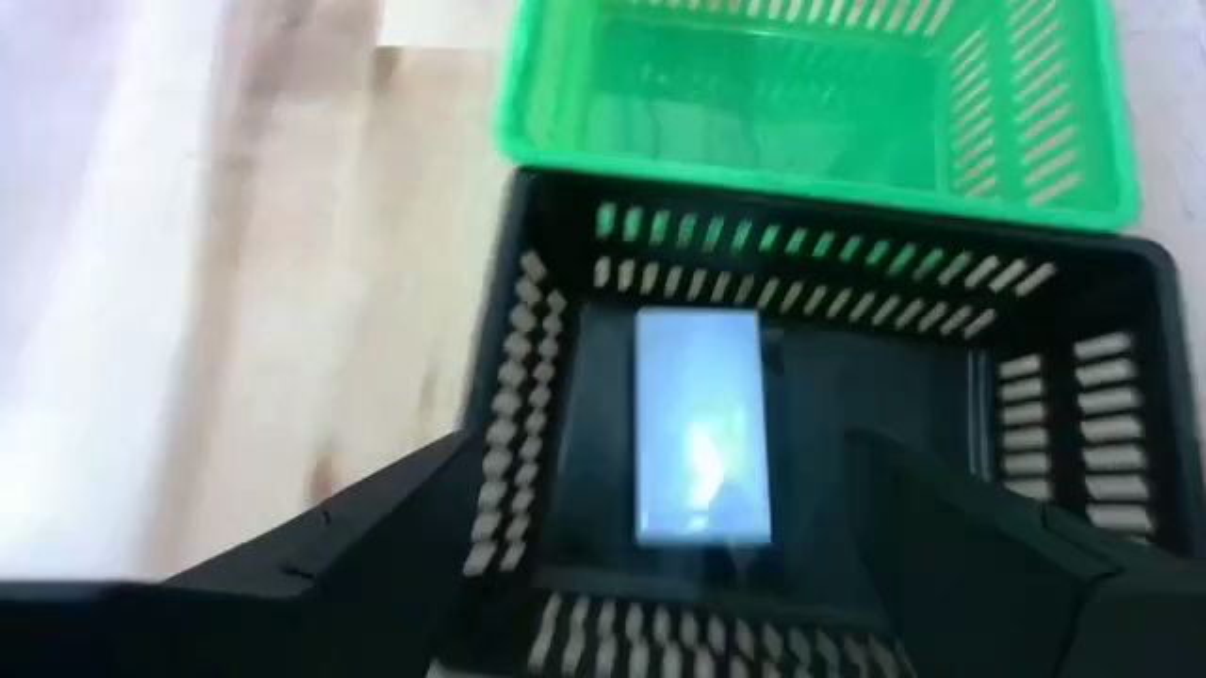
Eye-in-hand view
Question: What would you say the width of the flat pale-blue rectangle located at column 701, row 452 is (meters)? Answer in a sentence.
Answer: The flat pale-blue rectangle located at column 701, row 452 measures 0.034 meters across.

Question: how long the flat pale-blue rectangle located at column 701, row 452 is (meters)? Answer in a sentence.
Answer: Measured along its longest side, the flat pale-blue rectangle located at column 701, row 452 is about 0.063 meters.

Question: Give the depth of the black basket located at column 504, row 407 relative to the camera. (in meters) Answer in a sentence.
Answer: The estimated depth of the black basket located at column 504, row 407 from the camera is 0.140 meters.

